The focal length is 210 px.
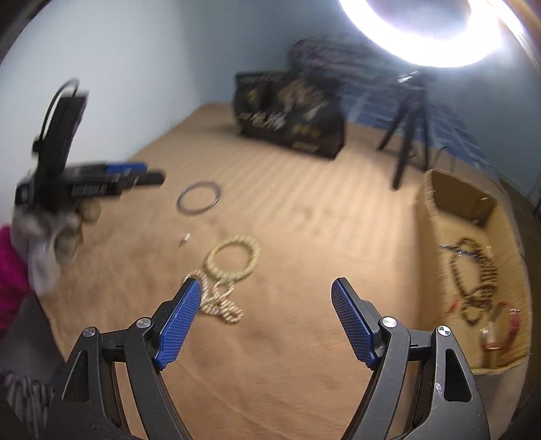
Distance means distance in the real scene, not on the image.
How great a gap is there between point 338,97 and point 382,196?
172mm

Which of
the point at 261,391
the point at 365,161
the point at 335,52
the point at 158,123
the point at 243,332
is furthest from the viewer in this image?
the point at 335,52

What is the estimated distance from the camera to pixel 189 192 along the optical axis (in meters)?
0.323

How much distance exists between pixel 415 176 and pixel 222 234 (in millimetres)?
355

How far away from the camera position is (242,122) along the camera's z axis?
0.412 metres

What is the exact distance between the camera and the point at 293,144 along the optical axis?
1.218 feet

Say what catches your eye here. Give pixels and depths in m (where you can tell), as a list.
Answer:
- brown bead necklace (477, 270)
- pale beaded bracelet (233, 259)
- cardboard box (439, 216): 0.233 m
- red watch (500, 333)
- pale chain (218, 304)

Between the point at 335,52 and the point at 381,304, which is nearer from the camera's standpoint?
the point at 381,304

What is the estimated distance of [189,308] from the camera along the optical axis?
0.093 meters

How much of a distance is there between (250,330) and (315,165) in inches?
10.95

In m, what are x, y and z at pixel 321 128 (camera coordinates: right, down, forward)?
(0.095, -0.165, 0.320)

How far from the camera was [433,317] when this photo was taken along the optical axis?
0.402ft

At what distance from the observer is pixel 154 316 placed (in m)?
0.075

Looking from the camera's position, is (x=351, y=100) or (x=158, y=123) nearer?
(x=158, y=123)

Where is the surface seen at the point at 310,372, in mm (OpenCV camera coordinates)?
(39, 130, 146)

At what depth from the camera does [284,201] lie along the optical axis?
28.8 cm

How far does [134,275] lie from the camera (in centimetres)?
22.9

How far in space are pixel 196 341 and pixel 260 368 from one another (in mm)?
68
